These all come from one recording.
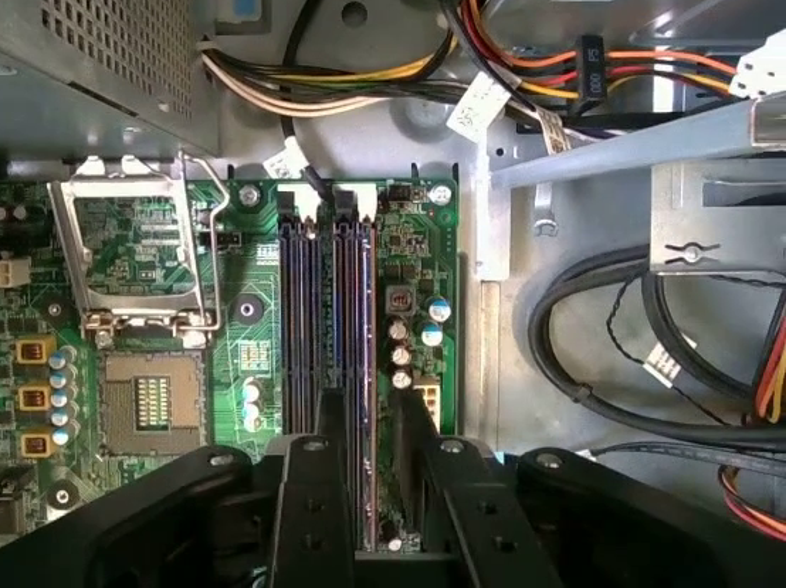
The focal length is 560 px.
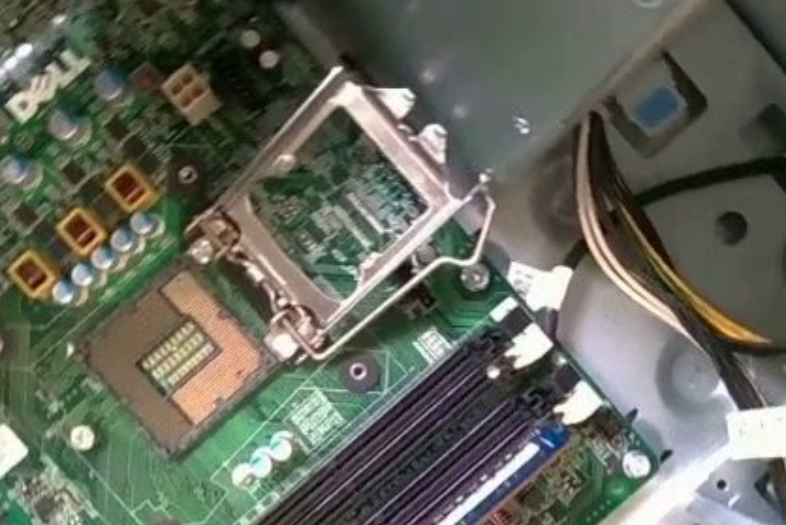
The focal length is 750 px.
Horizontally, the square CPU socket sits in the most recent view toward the left.
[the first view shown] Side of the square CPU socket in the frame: left.
